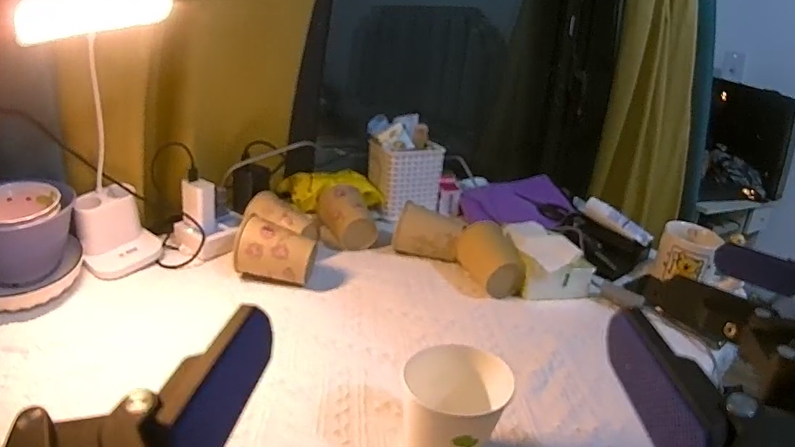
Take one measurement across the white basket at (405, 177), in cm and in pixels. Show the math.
Real size: about 11.2 cm
Opposite edges: (370, 179), (439, 182)
Size in the image = sqrt((439 - 370)^2 + (182 - 179)^2) = 69 px
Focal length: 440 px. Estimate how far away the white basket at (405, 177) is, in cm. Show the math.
Depth = focal length * real size / size in the image = 440 * 11.2 / 69 = 71.4 cm
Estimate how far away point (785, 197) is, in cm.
154.3
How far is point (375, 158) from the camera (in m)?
0.709
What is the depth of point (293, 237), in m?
0.468
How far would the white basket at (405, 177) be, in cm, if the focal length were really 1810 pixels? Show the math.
Depth = focal length * real size / size in the image = 1810 * 11.2 / 69 = 293.8 cm
